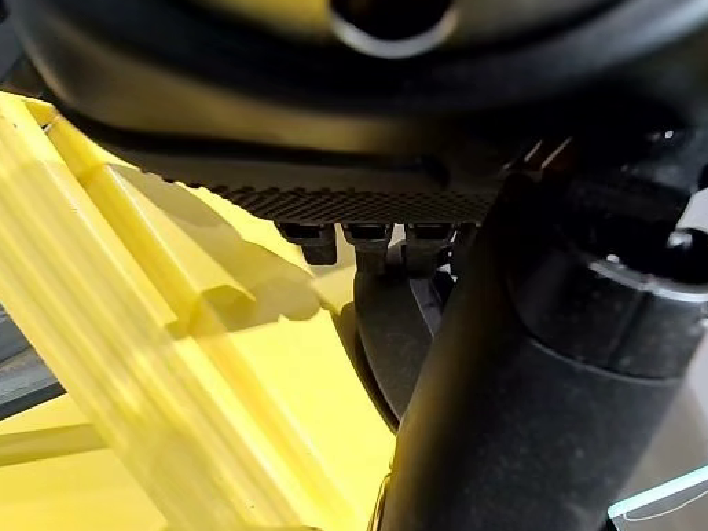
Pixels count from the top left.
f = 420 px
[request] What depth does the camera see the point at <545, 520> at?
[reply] Approximately 57 millimetres.
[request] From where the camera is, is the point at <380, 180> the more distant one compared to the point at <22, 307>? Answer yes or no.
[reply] No.
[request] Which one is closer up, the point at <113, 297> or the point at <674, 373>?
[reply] The point at <674, 373>.
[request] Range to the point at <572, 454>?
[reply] Approximately 52 millimetres.
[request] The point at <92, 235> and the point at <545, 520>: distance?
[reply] Approximately 121 millimetres.
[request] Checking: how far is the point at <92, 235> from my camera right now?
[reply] Approximately 118 millimetres.
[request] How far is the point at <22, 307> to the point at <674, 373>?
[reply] Approximately 157 millimetres.
